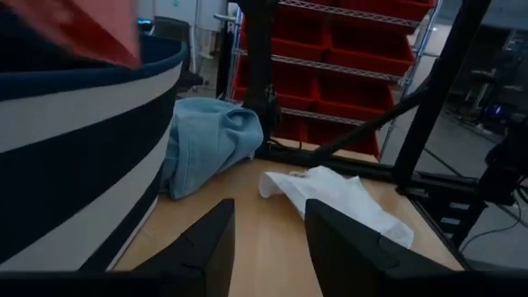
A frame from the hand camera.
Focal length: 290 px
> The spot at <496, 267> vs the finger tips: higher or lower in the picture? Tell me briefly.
The spot at <496, 267> is lower in the picture.
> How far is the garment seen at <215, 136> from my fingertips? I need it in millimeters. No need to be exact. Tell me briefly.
About 421 millimetres straight-line.
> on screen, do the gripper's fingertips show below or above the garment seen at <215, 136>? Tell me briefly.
In the picture, the gripper's fingertips are below the garment seen at <215, 136>.
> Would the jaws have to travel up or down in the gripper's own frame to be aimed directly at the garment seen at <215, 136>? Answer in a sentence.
Move down.
